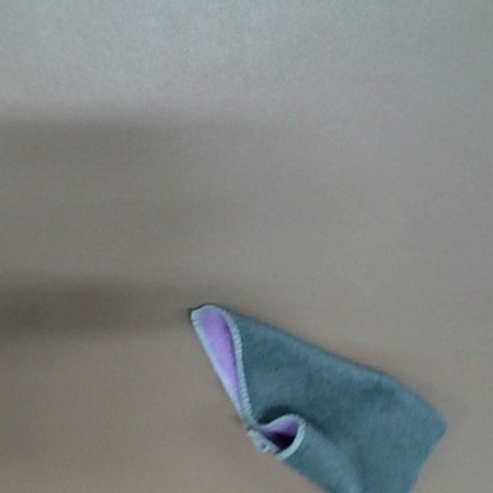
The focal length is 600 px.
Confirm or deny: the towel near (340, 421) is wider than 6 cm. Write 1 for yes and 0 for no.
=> 1
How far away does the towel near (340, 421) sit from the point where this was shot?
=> 45.4 cm.
